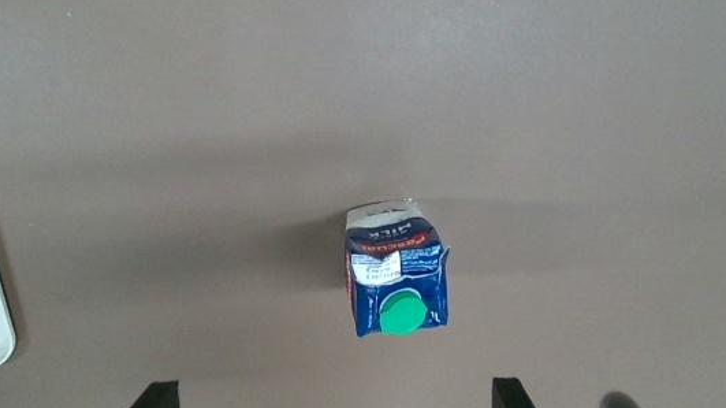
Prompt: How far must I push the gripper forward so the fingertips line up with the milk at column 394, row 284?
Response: Roughly 0.201 meters.

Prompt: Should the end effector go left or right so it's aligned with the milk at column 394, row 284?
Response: Right, no doubt.

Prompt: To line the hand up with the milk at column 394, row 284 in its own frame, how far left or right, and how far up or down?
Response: The gripper should go 0.029 meters to the right and 0.025 meters down.

